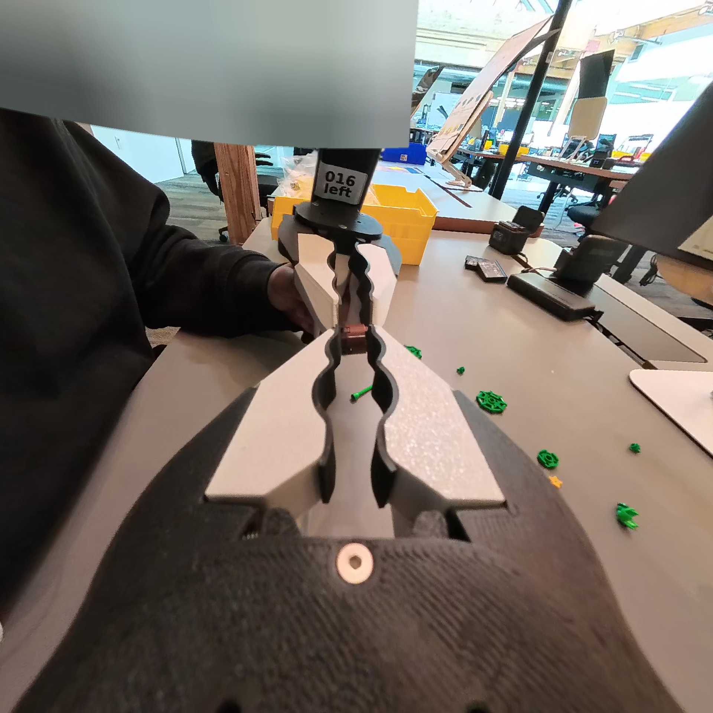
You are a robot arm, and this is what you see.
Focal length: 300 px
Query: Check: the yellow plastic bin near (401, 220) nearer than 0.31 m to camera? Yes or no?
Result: No
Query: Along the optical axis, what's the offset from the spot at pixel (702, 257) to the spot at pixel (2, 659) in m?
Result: Around -0.12 m
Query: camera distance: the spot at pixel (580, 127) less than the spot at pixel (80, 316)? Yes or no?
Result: No
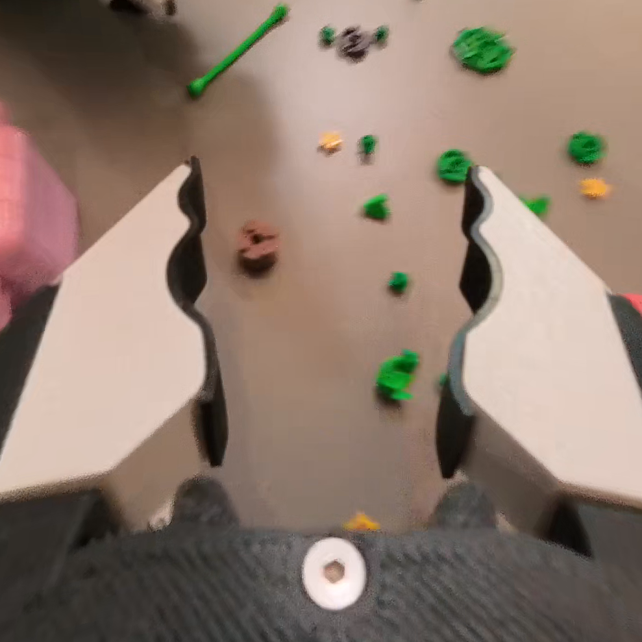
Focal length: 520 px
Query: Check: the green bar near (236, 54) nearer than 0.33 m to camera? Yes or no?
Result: Yes
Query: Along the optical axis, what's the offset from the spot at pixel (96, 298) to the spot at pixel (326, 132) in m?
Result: Around 0.12 m
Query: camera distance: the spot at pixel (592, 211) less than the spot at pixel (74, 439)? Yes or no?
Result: No
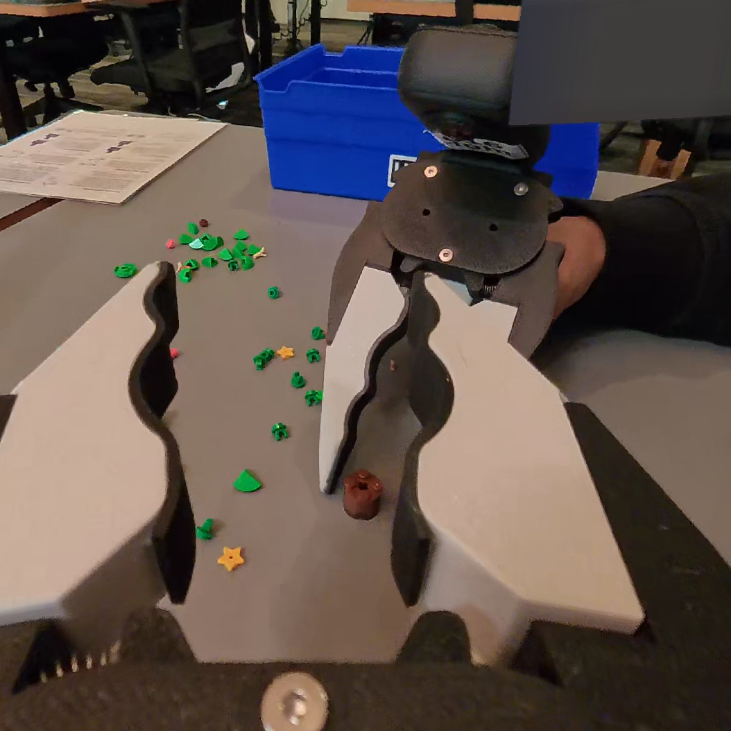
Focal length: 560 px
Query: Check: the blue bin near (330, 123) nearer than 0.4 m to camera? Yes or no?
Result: No
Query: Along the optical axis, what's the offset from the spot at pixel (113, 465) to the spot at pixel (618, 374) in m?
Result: Around 0.26 m
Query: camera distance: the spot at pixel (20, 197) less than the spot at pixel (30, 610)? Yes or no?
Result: No
